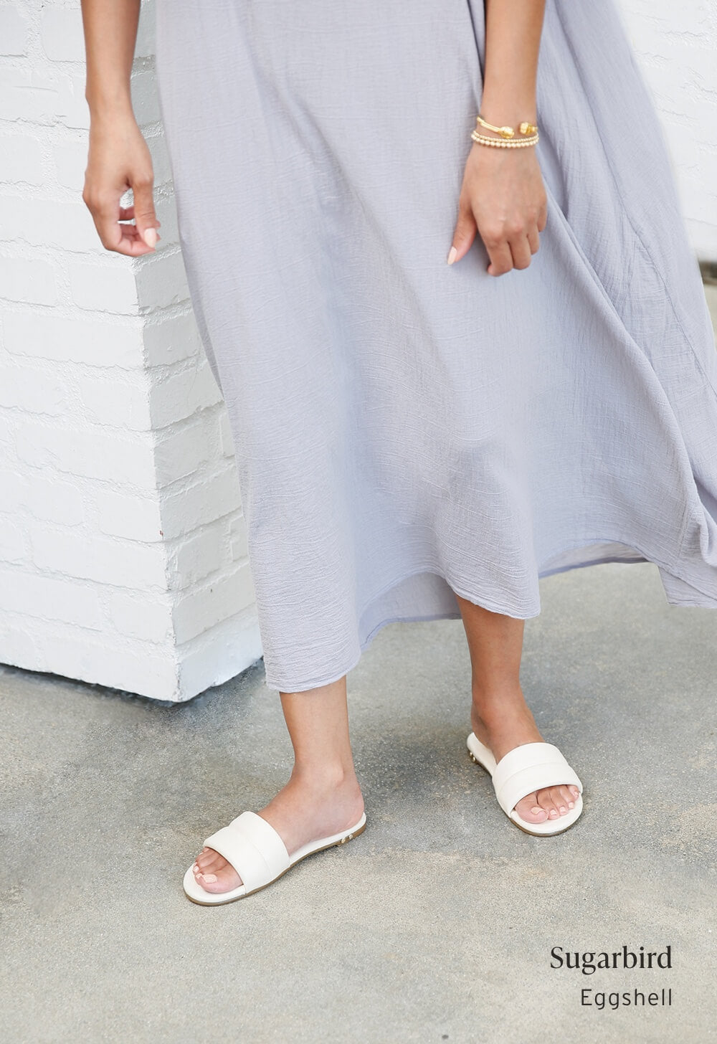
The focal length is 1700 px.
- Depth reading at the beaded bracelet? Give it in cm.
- 171 centimeters
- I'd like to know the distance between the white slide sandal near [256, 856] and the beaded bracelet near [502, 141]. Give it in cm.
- 84 centimeters
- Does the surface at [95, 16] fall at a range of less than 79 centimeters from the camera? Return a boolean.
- False
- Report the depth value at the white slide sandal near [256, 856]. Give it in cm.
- 193 centimeters
